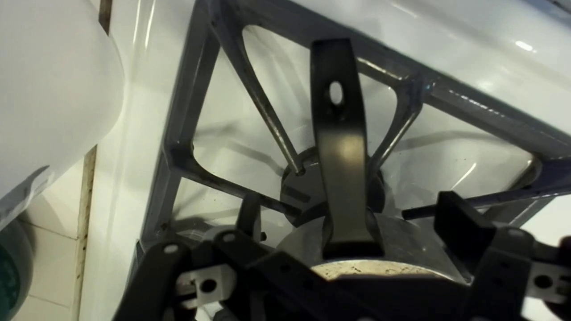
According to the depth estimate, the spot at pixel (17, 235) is 26 centimeters from the camera.
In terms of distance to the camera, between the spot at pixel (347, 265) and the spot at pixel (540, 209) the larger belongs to the spot at pixel (540, 209).
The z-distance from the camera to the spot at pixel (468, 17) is 17 centimeters.
